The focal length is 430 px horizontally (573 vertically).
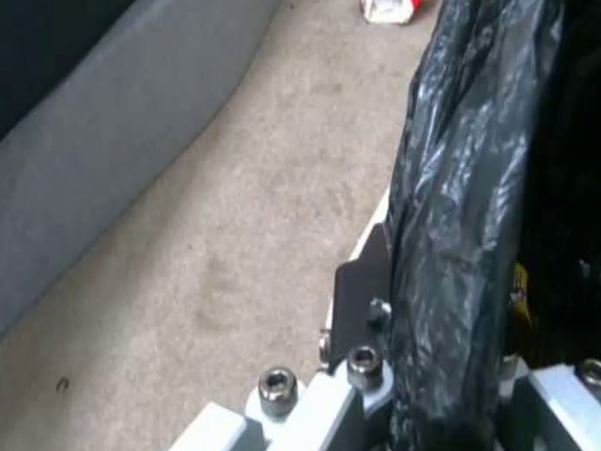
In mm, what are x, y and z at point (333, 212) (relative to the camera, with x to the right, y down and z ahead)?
(45, -12, 574)

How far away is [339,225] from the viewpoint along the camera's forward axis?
1.840 feet

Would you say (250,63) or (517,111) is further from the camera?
(250,63)

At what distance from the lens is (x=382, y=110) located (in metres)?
0.662

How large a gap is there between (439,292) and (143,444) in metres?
0.454

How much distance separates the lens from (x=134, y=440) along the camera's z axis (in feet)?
1.544

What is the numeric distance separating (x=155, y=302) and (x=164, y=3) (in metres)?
0.315

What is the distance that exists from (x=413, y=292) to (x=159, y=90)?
2.040 ft

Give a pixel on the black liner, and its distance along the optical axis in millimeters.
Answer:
(469,205), 90 millimeters

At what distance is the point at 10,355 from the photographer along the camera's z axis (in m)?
0.582

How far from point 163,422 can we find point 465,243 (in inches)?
17.90

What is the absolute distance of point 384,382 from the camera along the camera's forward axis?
10.5cm

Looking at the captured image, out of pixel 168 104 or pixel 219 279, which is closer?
pixel 219 279

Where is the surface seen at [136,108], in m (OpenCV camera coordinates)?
(-0.229, -0.122, 0.633)

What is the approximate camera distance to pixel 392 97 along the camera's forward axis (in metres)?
0.672

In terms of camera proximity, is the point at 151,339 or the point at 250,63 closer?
the point at 151,339

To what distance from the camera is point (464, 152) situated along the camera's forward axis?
0.094 meters

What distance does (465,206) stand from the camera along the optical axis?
0.090 metres
